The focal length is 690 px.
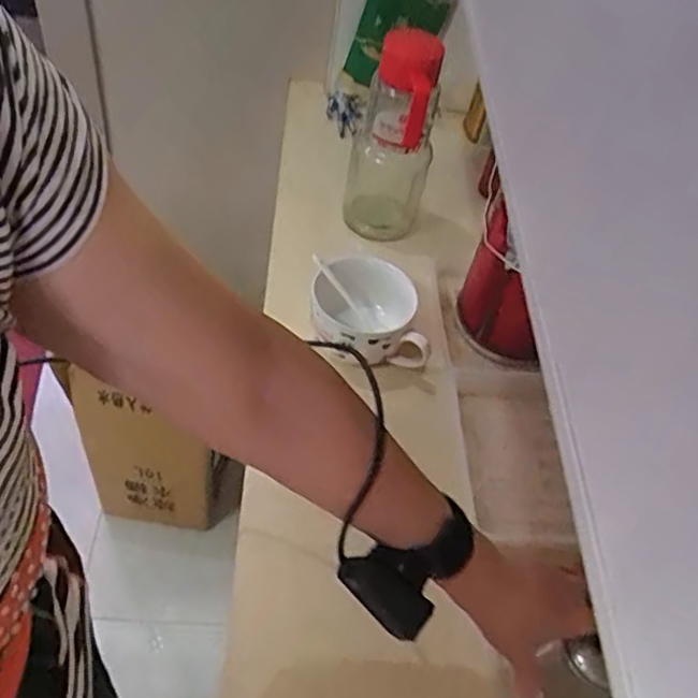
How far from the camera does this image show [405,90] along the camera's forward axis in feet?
2.58

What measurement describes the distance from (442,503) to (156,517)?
3.499 ft

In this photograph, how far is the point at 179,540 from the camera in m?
1.47

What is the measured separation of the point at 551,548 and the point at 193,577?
917 mm

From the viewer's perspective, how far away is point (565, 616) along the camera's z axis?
0.54 m

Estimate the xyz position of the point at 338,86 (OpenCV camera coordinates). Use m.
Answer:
(-0.017, -0.432, 1.135)

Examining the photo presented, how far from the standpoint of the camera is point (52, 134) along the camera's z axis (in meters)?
0.26

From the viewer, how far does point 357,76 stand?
1094 millimetres

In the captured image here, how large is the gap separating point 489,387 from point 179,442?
2.192 feet

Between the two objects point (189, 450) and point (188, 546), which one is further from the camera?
point (188, 546)

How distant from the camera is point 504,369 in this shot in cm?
83.6

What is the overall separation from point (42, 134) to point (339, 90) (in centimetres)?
95.5

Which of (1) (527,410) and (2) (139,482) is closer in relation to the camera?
(1) (527,410)

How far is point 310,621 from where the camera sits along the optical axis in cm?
63.3

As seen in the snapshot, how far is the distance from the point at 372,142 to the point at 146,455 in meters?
0.72

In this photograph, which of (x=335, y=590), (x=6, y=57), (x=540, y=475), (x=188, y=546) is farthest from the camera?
(x=188, y=546)

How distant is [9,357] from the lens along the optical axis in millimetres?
269

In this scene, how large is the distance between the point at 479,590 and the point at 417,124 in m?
0.54

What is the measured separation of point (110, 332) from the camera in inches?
12.75

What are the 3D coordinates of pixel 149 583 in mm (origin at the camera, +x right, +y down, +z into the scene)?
(-399, 470, 1380)

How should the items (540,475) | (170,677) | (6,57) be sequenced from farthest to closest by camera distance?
(170,677)
(540,475)
(6,57)

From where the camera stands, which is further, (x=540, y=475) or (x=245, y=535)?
(x=540, y=475)

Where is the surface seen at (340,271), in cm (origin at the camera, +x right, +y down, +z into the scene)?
(-1.0, -10.0, 88.3)
